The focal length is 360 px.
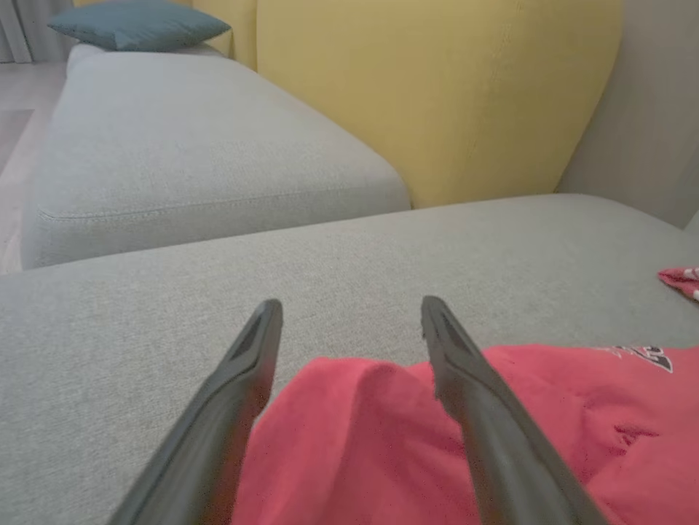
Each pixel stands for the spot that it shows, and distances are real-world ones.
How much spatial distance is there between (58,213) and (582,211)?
2.206 feet

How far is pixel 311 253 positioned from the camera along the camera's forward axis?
319 mm

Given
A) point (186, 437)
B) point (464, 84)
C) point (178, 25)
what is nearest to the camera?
point (186, 437)

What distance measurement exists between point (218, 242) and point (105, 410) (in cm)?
18.6

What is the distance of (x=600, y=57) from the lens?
56.7 cm

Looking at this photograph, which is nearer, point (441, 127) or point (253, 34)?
point (441, 127)

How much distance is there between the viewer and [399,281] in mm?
286

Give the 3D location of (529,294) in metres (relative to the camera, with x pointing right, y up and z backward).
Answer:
(0.149, -0.026, -0.291)

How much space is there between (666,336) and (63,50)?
3712 mm

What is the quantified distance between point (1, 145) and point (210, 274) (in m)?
1.67

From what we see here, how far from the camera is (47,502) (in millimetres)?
136

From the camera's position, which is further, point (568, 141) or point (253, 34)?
point (253, 34)

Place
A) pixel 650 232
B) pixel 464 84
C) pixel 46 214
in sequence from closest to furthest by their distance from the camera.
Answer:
1. pixel 46 214
2. pixel 650 232
3. pixel 464 84

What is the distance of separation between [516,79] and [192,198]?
0.48 meters

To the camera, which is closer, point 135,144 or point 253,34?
point 135,144

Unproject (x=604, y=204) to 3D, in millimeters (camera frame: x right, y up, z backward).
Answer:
(402, 92, -556)

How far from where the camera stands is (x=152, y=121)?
0.58m

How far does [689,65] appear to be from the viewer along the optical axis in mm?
539

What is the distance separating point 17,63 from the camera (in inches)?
97.41

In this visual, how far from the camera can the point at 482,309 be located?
0.27 meters

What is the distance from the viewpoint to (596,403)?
17.0 cm

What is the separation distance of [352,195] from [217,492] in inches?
20.44

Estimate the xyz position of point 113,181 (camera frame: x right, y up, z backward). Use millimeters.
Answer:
(-292, 101, -438)
